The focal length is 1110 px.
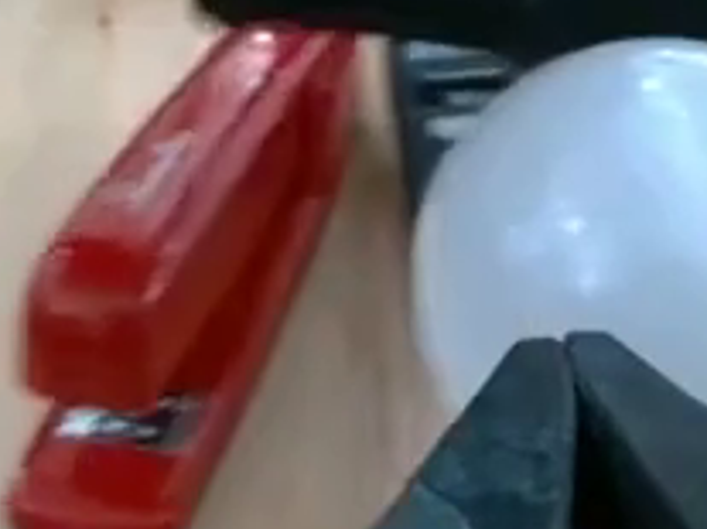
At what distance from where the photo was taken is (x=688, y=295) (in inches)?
4.61

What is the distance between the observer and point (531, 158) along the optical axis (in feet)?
0.42

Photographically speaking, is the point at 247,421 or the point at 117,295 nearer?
the point at 117,295

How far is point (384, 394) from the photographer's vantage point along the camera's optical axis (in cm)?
28.3

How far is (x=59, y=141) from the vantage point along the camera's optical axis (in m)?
0.36

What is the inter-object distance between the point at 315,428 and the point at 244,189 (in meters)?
0.06

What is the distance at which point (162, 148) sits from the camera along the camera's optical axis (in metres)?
0.26

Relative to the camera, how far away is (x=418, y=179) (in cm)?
32.3

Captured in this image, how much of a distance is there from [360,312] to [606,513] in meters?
0.22

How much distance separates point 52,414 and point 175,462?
0.03 meters

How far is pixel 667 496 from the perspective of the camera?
0.07m

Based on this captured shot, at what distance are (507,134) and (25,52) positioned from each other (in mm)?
310

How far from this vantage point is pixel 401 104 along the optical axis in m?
0.34

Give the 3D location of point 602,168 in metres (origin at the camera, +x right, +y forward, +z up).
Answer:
(0.028, 0.123, 0.011)

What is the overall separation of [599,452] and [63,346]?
0.16m

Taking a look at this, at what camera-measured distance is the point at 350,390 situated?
0.28 meters

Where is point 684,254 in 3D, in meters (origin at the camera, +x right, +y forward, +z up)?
(0.036, 0.118, 0.001)

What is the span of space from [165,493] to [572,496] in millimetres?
179

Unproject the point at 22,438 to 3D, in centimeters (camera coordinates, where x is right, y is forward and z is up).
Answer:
(-7.7, 27.2, -4.1)
